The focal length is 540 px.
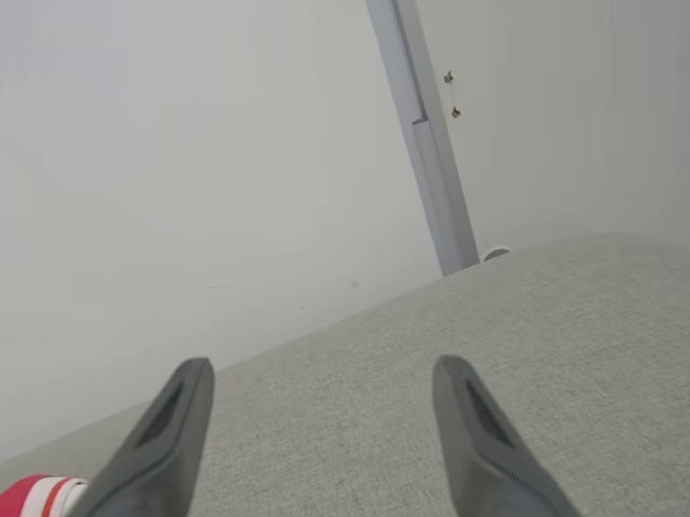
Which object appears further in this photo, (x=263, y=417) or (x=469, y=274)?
(x=469, y=274)

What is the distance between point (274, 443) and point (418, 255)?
0.34 m

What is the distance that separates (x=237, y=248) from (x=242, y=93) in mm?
155

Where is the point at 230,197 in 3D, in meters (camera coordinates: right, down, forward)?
(-0.117, -0.061, 0.542)

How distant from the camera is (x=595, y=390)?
0.29m

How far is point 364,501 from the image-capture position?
0.26 meters

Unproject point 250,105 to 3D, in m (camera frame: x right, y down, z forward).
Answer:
(-0.093, -0.148, 0.523)

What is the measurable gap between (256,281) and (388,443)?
0.31 m

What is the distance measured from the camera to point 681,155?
0.72 metres

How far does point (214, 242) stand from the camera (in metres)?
0.55

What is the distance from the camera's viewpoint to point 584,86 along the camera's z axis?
2.169 ft

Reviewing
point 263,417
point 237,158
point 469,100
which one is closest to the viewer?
point 263,417

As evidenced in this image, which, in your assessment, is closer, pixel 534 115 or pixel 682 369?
pixel 682 369

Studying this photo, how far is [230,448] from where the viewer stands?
0.33 meters

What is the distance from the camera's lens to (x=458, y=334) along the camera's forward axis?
366 mm

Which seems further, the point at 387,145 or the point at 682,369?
the point at 387,145

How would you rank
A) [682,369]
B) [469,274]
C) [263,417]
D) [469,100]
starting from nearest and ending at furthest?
[682,369]
[263,417]
[469,274]
[469,100]

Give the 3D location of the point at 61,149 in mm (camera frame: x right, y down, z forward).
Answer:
(-264, -101, 488)

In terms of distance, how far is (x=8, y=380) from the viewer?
0.53m

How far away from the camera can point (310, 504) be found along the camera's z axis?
0.27 meters

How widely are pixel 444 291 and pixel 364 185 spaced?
187mm

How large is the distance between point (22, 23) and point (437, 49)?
0.41 m

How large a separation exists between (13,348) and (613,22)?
2.470 feet
